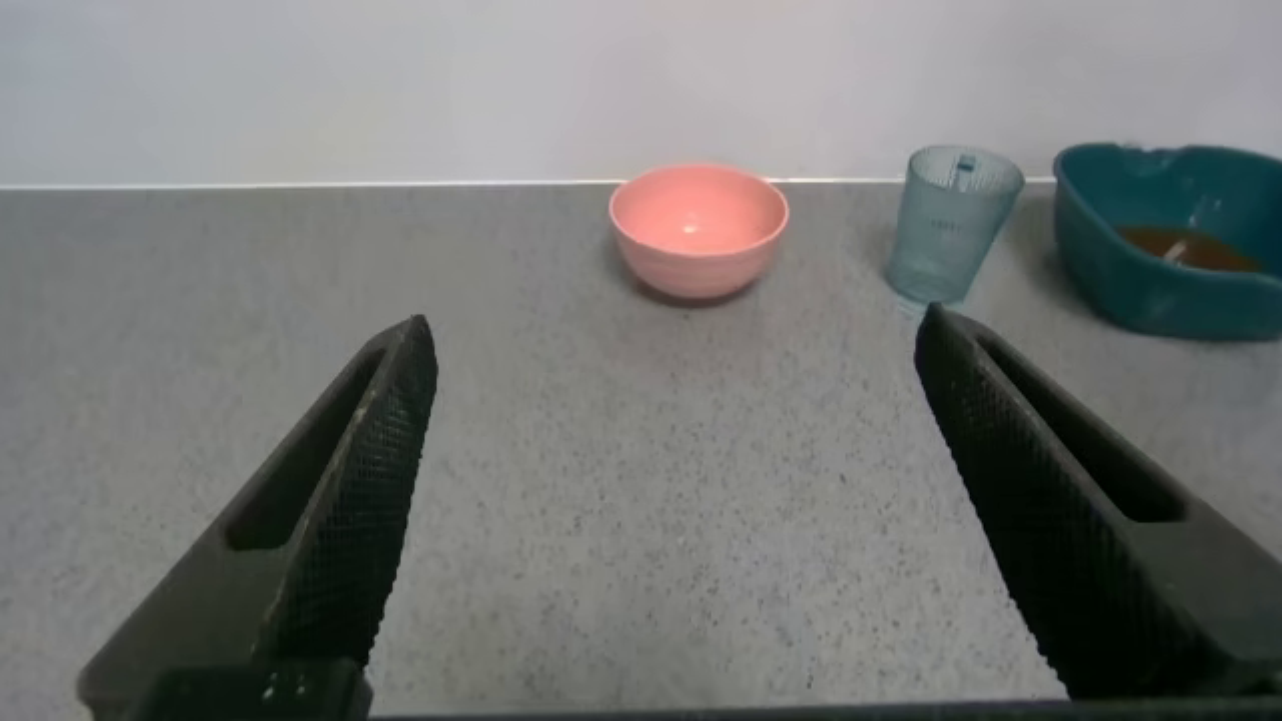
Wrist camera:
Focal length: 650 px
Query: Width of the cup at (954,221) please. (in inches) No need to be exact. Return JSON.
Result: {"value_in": 3}
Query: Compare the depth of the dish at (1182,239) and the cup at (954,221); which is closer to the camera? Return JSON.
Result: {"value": "cup"}
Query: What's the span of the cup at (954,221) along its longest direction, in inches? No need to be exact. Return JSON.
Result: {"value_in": 5}
